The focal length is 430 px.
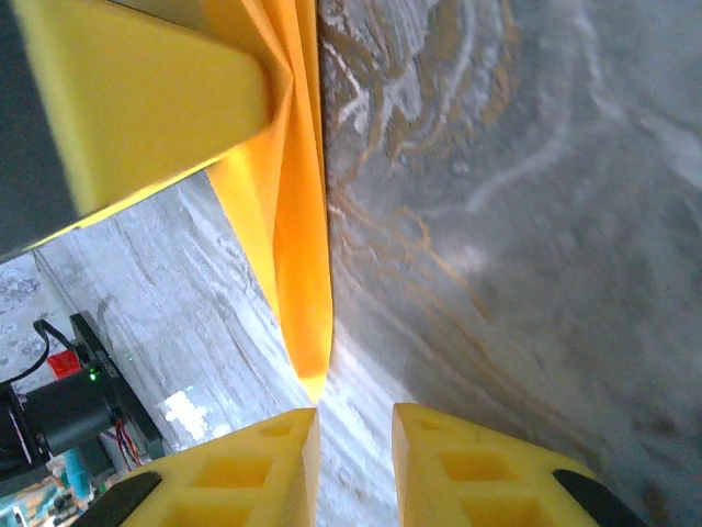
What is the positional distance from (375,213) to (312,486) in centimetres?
5.4

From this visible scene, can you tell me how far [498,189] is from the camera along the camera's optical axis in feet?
0.216

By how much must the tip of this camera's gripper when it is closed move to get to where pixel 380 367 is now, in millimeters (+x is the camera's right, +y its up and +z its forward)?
(6, 11, 9)

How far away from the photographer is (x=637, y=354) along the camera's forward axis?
0.059 m

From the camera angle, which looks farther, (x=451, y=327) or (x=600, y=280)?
(x=451, y=327)

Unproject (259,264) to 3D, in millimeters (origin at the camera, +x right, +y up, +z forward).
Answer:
(-26, 0, 121)

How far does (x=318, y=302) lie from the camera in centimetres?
10.7

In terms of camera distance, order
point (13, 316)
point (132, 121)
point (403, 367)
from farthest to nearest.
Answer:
point (13, 316) → point (403, 367) → point (132, 121)

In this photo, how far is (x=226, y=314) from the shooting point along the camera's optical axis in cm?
16.0

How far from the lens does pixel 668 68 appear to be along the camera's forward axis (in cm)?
4.7

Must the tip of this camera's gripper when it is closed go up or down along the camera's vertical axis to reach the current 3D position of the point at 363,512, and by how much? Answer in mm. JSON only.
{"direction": "down", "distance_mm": 41}

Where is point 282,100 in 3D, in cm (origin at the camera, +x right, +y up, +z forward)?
(-1.4, 3.3, 8.8)

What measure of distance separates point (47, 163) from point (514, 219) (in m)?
0.076

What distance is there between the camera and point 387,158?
8.0 centimetres

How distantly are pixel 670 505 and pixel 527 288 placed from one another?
3.7 centimetres

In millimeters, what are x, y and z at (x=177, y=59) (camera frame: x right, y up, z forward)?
(-31, 36, 75)

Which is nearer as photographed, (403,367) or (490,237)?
(490,237)

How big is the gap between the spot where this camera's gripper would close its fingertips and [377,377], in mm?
14

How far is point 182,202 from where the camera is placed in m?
0.157

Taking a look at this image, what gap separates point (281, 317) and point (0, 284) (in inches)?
25.70

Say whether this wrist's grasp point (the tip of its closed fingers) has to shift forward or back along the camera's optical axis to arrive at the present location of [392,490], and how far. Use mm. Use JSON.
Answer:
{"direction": "forward", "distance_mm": 22}

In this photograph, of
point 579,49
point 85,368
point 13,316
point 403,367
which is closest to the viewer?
point 579,49

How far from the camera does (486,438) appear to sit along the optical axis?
73 millimetres

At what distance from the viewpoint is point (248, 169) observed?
105mm

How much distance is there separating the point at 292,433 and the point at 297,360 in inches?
1.56

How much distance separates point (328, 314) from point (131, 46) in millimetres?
68

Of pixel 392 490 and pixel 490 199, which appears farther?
pixel 392 490
